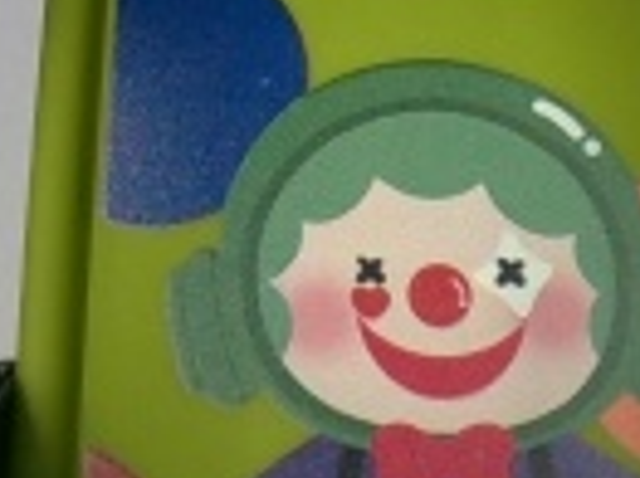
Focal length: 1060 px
The range from the camera to pixel (124, 80) is ninety-one millimetres.
The z-distance from the camera to pixel (422, 280) is eighty-four millimetres.
The distance between the lens and pixel (510, 217) is eighty-five millimetres.
From the lens, pixel (36, 358) is about eighty-one millimetres away.
A straight line from pixel (422, 280) to pixel (124, 80) would be thirty-one millimetres long.
